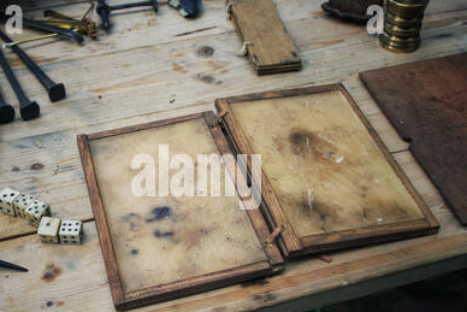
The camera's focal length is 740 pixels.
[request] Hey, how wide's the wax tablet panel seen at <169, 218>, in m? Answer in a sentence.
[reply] The wax tablet panel seen at <169, 218> is approximately 0.095 m in width.
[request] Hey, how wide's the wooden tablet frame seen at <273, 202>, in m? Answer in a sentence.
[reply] The wooden tablet frame seen at <273, 202> is approximately 0.105 m in width.
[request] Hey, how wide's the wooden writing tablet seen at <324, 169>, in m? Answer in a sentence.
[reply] The wooden writing tablet seen at <324, 169> is approximately 0.102 m in width.
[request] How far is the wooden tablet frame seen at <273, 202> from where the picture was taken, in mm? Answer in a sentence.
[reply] The wooden tablet frame seen at <273, 202> has a depth from the camera of 523 mm.
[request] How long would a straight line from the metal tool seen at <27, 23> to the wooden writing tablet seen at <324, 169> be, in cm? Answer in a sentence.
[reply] As the crow flies, the metal tool seen at <27, 23> to the wooden writing tablet seen at <324, 169> is 30.8 cm.
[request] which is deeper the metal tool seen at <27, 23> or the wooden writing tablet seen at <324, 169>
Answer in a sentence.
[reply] For the metal tool seen at <27, 23> versus the wooden writing tablet seen at <324, 169>, the deeper object is the metal tool.
